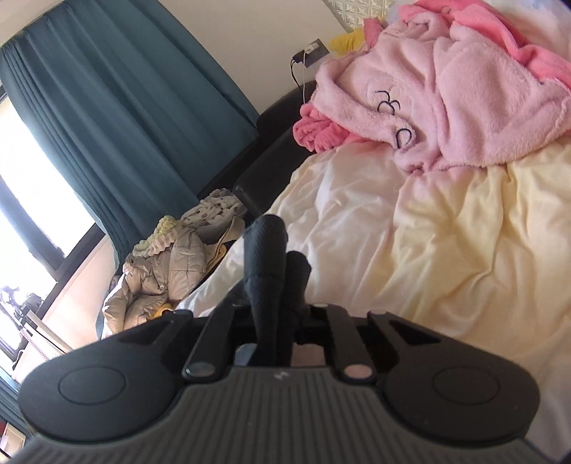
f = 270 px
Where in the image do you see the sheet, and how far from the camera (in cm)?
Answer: (x=446, y=250), 19.3 centimeters
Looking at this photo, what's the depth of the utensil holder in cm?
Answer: I can't spot any utensil holder.
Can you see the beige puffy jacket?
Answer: Yes
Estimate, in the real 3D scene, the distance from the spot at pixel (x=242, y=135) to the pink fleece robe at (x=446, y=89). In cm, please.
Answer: The vector from the spot at pixel (x=242, y=135) to the pink fleece robe at (x=446, y=89) has a length of 150.4 centimeters.
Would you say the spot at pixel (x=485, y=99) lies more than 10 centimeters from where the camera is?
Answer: Yes
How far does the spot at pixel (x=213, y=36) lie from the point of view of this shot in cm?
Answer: The range from the camera to the spot at pixel (x=213, y=36) is 125.9 centimeters.
